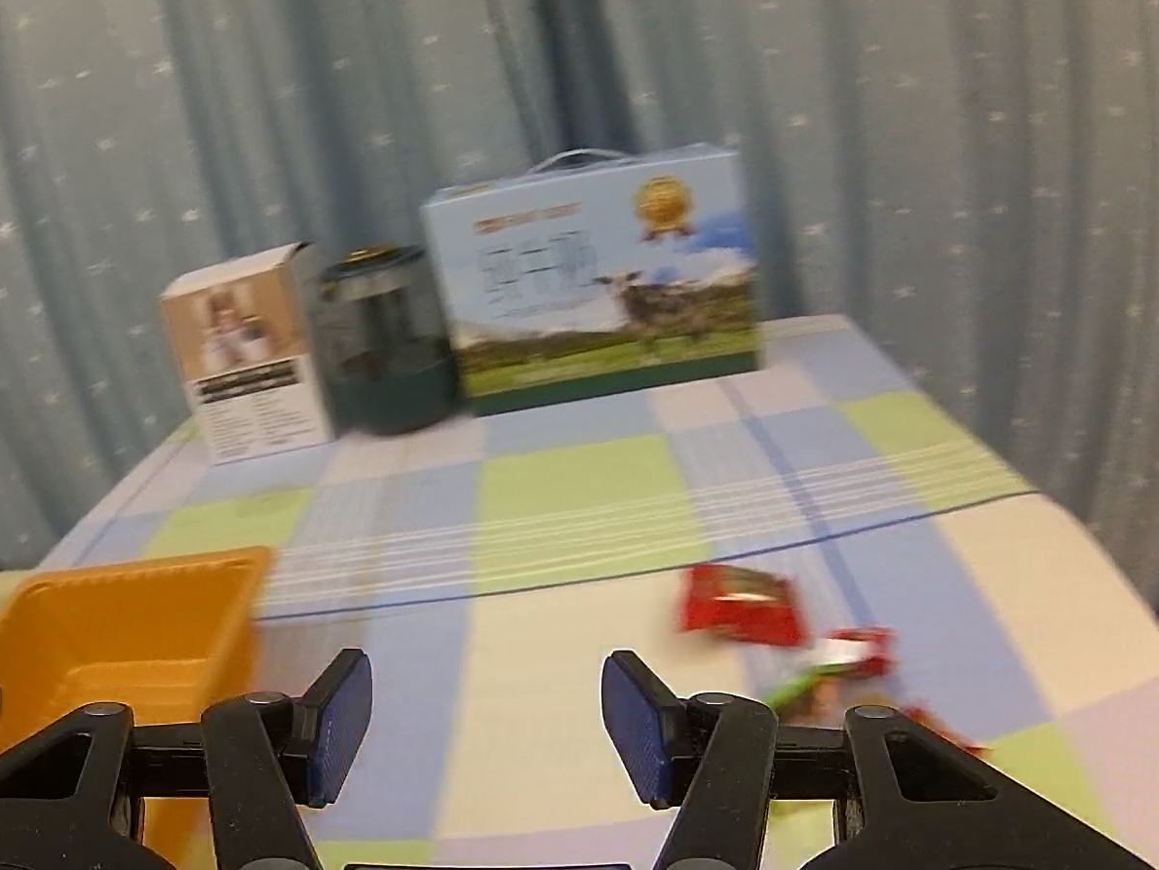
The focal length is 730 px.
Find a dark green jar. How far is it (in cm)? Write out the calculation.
Position in the image: (388, 360)
Edges: (361, 249), (405, 431)
Apparent size = sqrt((405 - 361)^2 + (431 - 249)^2) = 187 px
True size: about 17.5 cm
Distance = focal length * true size / apparent size = 730 * 17.5 / 187 = 68.3 cm
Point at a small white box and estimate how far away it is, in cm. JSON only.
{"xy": [236, 325], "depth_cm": 65.3}
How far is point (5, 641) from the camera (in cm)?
40.8
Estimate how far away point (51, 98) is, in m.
0.734
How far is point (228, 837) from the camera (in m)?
0.062
